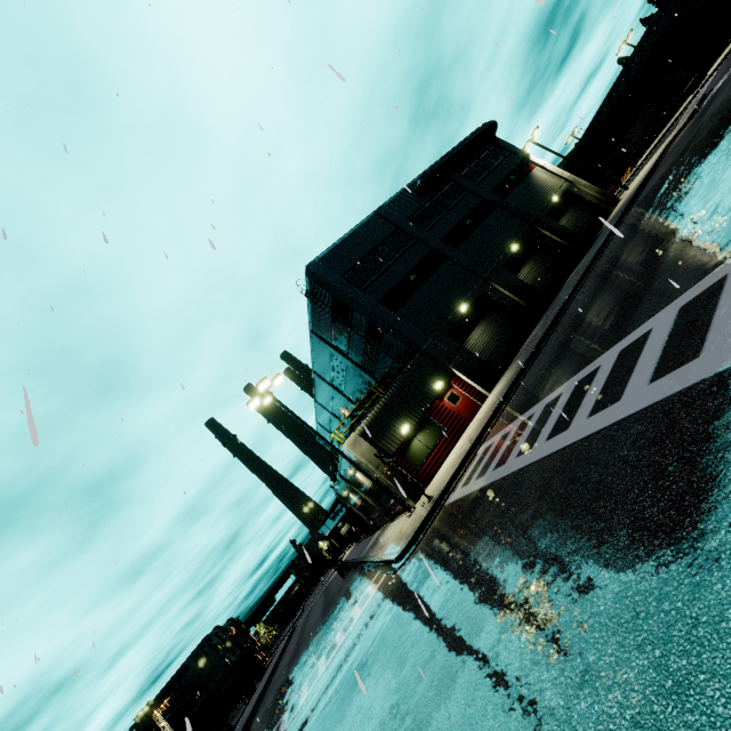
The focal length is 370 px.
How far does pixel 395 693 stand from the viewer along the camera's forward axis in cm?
601

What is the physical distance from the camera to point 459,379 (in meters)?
22.6

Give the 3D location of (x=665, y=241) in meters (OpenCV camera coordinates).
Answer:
(8.06, -3.33, 9.82)

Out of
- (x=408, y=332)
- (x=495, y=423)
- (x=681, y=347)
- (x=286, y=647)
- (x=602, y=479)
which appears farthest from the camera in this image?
(x=286, y=647)

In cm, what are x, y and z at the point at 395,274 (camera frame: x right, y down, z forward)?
(217, -650, 2616)

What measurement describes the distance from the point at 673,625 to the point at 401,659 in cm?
582

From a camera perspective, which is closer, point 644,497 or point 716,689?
point 716,689

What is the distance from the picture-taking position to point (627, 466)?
4.34 m

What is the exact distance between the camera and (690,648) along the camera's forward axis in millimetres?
2342

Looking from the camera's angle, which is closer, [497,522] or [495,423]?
[497,522]

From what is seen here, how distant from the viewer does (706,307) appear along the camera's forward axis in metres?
5.21

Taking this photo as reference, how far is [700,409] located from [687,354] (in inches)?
54.4

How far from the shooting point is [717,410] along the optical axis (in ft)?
11.8

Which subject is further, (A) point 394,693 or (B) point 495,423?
(B) point 495,423

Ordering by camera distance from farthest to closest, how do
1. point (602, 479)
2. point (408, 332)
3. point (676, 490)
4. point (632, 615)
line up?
point (408, 332), point (602, 479), point (676, 490), point (632, 615)

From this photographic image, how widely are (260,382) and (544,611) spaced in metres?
16.8

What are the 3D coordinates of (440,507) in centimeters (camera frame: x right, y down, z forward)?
(270, 514, 1321)

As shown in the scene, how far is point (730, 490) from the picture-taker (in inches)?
112

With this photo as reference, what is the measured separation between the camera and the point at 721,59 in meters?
36.5

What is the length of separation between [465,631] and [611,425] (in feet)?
12.1

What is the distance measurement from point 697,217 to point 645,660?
1010cm

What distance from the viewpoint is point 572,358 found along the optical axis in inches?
413

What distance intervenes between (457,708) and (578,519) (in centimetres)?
260
